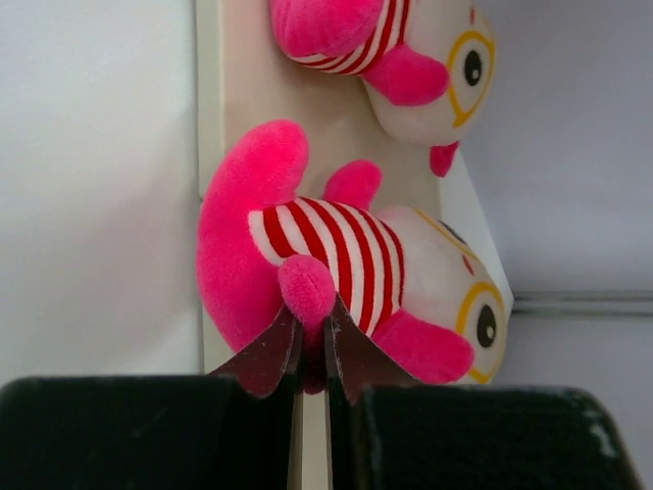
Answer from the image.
what depth is the spot at (x=211, y=51) at
Give it in cm. Round it. 21cm
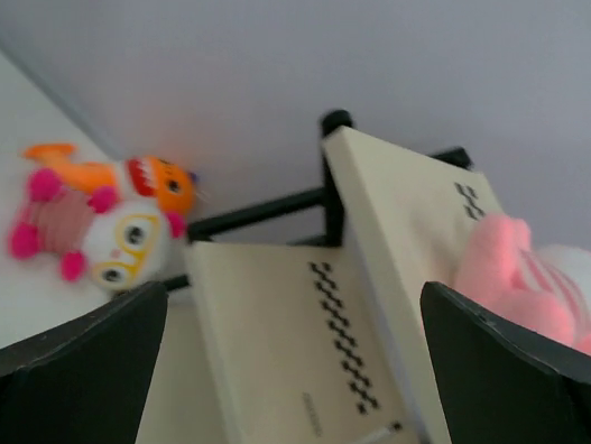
what depth is the spot at (x=131, y=206) at
Give it in cm. Round it. 57cm
